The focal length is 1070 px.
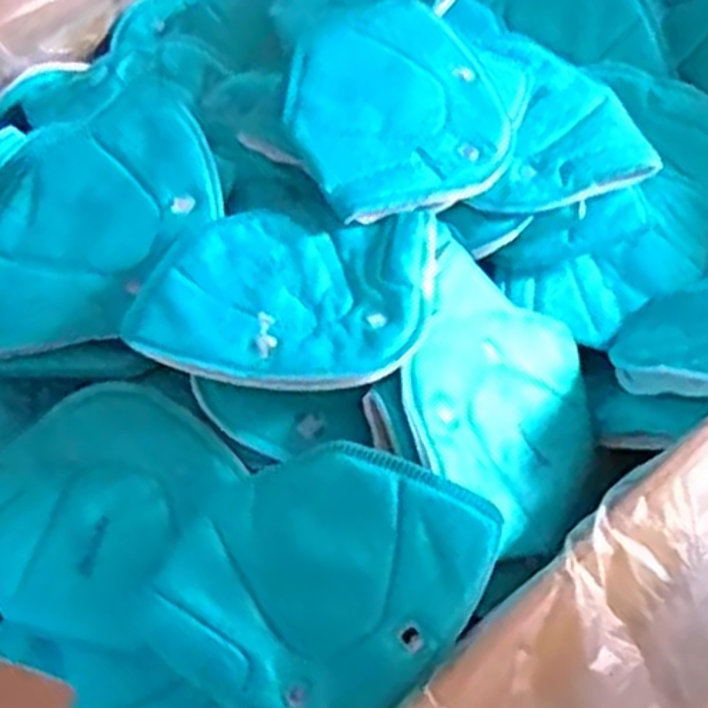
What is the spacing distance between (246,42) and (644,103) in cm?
21.6

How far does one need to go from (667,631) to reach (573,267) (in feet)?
0.62

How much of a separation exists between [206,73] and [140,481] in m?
0.26

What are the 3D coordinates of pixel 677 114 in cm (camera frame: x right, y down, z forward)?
(17.1, -12.6, 57.0)

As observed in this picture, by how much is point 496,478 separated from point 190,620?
133mm

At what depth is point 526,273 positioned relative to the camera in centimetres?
51.1

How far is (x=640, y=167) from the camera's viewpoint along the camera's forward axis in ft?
1.71

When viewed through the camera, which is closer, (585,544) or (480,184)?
(585,544)

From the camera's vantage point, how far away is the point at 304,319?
436 mm

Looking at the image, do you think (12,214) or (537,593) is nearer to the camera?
(537,593)

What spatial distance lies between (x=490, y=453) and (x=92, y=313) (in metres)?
0.18

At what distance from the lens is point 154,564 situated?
1.326 feet

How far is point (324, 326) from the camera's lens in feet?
1.43

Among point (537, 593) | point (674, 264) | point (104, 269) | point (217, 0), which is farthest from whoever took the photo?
point (217, 0)

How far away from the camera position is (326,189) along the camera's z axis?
18.74 inches

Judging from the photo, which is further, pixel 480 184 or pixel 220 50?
pixel 220 50

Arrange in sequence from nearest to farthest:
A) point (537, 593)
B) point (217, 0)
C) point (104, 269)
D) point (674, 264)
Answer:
point (537, 593)
point (104, 269)
point (674, 264)
point (217, 0)

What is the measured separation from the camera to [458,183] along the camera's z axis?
1.594 ft

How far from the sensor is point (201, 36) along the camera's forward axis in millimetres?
594

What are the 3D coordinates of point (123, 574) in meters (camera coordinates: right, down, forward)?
(-0.089, 0.085, 0.409)

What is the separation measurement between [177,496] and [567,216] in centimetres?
23.0

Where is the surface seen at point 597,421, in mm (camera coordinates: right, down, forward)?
(111, 31, 487)

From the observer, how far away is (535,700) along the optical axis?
0.37 m
